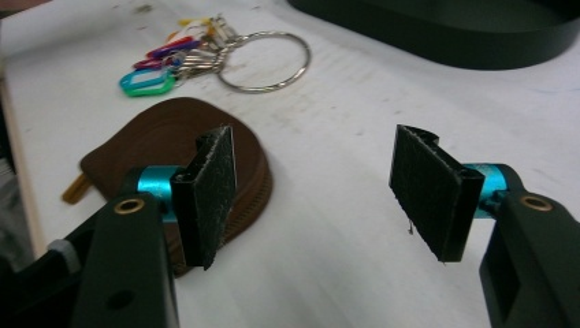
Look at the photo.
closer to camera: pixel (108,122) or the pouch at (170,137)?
pouch at (170,137)
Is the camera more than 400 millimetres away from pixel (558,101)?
No
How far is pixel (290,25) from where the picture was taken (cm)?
30.1
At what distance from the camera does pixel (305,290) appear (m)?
0.140
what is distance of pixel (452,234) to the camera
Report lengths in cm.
7.7
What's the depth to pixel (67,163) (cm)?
21.9
